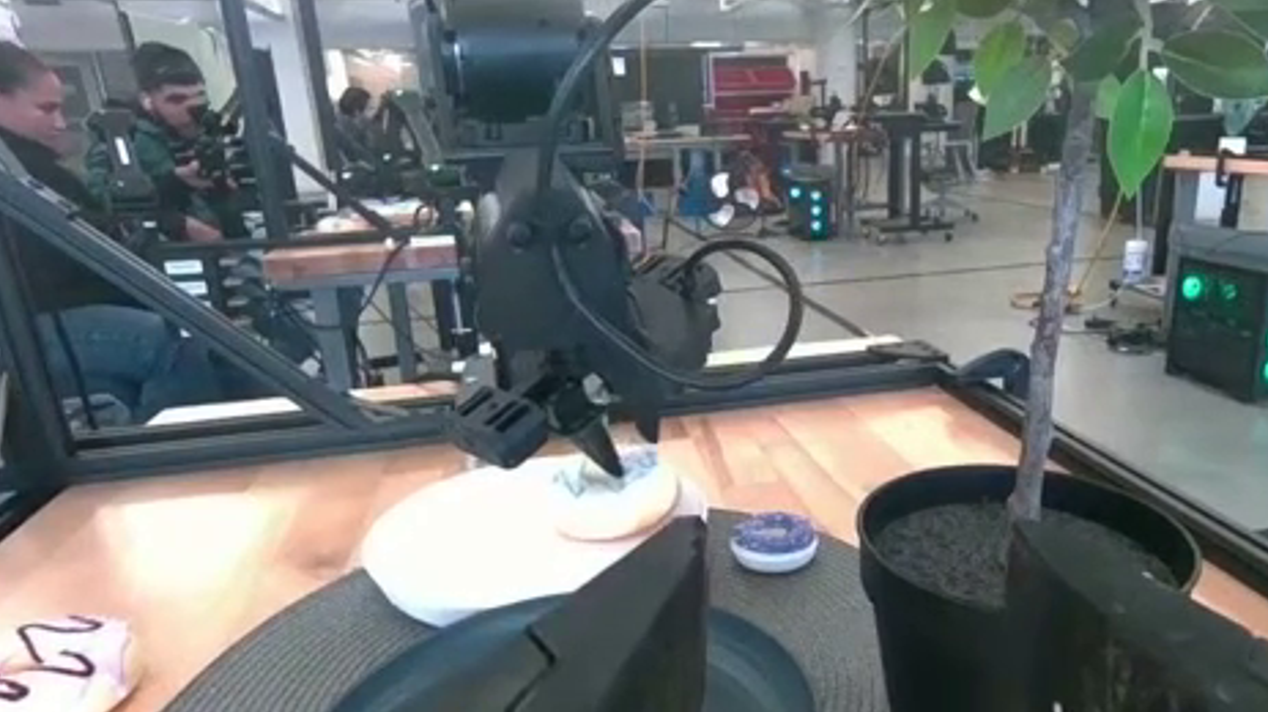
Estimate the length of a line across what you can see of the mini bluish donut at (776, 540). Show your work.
Real span ≈ 4.9 cm
Opposite edges: (732, 543), (817, 543)
Apparent span = 817 − 732 = 85 px
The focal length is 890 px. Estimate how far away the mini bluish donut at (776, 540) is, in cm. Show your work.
Distance from the camera = focal length × real span ÷ apparent span = 890 × 4.9 ÷ 85 = 51.3 cm
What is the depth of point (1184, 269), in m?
3.587
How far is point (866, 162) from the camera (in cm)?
454.4
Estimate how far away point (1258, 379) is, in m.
3.397
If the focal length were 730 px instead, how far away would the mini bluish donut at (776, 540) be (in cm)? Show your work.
Distance from the camera = focal length × real span ÷ apparent span = 730 × 4.9 ÷ 85 = 42.1 cm
